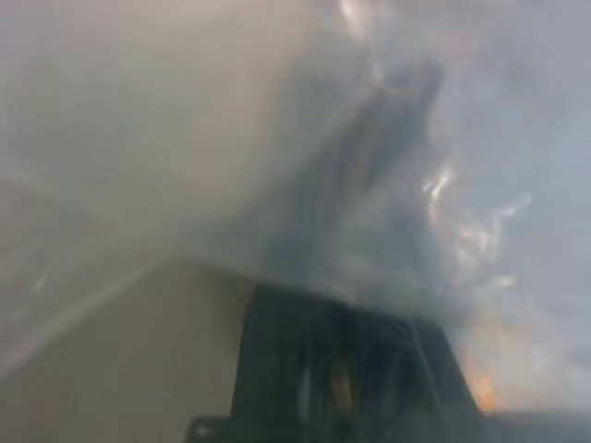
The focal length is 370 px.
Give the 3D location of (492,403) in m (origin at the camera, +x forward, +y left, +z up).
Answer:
(0.103, -0.058, -0.053)

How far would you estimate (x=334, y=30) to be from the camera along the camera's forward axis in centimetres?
9.6

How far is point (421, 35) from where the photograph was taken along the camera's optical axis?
9.6cm

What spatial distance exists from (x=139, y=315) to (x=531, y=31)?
0.11 meters

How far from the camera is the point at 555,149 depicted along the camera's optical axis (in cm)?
9.4

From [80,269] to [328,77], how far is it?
93 mm

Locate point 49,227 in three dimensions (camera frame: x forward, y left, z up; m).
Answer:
(0.106, 0.073, -0.001)

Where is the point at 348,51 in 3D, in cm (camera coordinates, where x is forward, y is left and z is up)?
(9.8, -1.5, 4.7)

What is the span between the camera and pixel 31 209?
0.11 meters

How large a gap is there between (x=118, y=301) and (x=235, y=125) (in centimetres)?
6.3

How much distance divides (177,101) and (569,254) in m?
0.12

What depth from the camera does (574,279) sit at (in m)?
0.10

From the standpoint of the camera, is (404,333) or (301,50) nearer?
(404,333)

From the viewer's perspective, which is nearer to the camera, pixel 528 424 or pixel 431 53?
pixel 528 424

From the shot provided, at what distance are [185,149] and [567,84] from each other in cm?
9.9

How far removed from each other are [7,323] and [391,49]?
135 mm

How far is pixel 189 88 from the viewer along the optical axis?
0.322ft

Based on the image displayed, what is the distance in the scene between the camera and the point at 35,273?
0.348 feet

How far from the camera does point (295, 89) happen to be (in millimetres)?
102

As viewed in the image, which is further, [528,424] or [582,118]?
[582,118]

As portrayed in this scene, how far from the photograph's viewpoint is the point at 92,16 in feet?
0.20
